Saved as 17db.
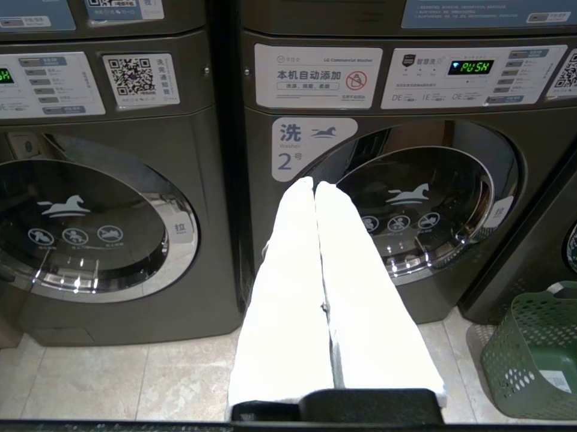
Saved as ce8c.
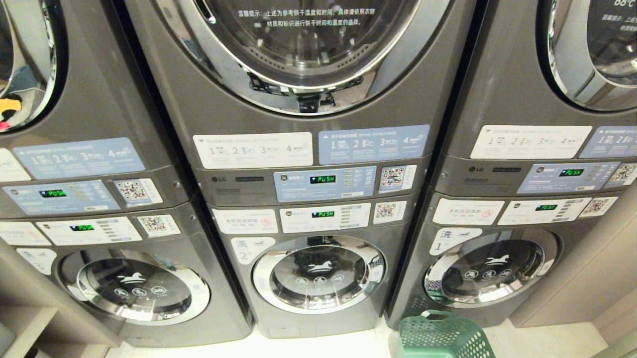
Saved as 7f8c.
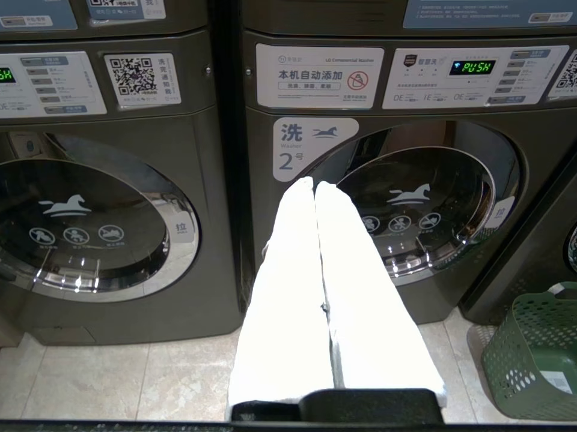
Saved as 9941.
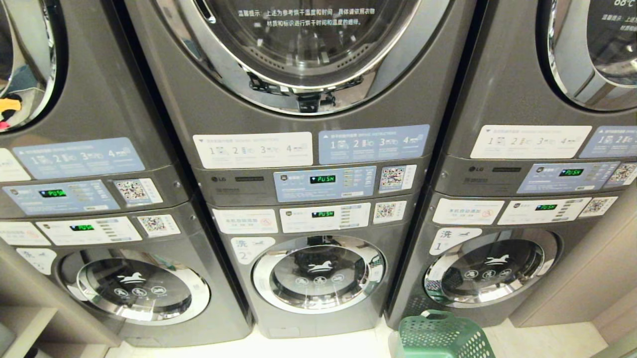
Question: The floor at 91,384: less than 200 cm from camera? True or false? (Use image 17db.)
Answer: true

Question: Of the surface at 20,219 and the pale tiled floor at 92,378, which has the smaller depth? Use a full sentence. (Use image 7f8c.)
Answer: For the surface at 20,219 versus the pale tiled floor at 92,378, closer to the camera is the surface at 20,219.

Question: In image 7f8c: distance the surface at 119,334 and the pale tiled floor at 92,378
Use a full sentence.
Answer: A straight line from the surface at 119,334 to the pale tiled floor at 92,378 would be 16.9 cm long.

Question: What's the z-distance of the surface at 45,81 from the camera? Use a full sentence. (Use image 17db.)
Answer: In camera coordinates, the surface at 45,81 has a depth of 58.3 cm.

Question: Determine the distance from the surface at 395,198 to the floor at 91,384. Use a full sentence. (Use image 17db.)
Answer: In the real scene, the surface at 395,198 and the floor at 91,384 are separated by 106.7 cm, point to point.

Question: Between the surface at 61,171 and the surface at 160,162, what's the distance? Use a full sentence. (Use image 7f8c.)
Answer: The direct distance between the surface at 61,171 and the surface at 160,162 works out to 18.9 cm.

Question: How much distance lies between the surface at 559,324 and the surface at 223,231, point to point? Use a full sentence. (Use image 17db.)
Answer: distance from the surface at 559,324 to the surface at 223,231 is roughly 105.4 cm

